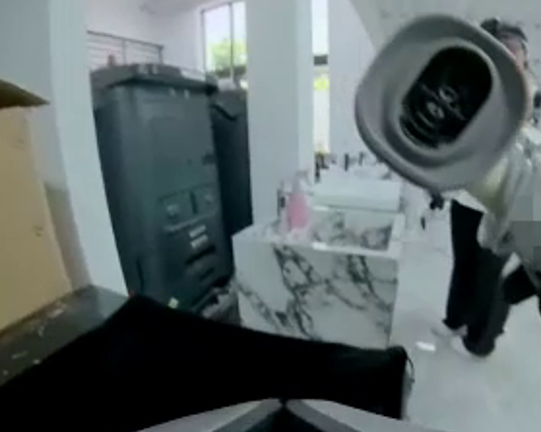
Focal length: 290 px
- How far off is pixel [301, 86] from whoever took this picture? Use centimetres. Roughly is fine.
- 121 cm
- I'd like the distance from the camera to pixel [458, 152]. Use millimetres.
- 104 mm
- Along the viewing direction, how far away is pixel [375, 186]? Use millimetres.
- 1581 mm
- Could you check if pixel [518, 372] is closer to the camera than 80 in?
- yes
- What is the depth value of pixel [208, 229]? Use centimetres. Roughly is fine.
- 121 cm
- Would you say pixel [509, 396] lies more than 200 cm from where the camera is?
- no
